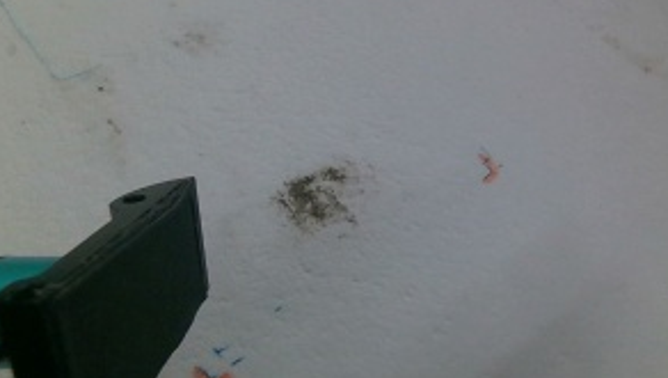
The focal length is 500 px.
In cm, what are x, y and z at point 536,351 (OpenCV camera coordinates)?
(5.4, 4.4, 12.9)

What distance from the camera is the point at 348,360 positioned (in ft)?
0.412

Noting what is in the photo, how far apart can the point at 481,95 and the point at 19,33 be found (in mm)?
156

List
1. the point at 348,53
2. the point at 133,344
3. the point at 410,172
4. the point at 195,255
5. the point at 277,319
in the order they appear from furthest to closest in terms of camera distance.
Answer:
the point at 348,53 > the point at 410,172 > the point at 277,319 > the point at 195,255 > the point at 133,344

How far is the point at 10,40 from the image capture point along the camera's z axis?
17.0cm

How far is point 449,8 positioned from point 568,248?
0.353ft

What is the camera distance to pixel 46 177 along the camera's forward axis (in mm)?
146

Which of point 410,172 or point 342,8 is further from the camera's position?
point 342,8

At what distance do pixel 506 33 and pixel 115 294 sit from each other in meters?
0.173

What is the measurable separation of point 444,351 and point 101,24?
0.154 meters

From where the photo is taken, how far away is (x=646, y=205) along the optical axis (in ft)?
0.505

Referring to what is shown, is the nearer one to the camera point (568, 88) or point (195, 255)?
point (195, 255)

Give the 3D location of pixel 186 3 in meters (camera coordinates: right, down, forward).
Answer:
(-0.053, -0.067, 0.185)

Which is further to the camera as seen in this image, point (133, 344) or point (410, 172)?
point (410, 172)

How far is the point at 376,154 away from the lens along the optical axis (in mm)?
157

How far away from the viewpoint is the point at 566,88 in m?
0.177

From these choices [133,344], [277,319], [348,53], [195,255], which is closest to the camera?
[133,344]

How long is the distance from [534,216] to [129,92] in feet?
0.434

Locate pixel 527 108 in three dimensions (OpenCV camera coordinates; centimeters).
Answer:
(7.0, -2.9, 17.1)

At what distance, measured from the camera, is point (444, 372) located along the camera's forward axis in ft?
0.410

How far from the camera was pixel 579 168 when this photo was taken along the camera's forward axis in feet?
0.523

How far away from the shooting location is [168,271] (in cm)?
8.3

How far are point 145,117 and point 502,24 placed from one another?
137 mm
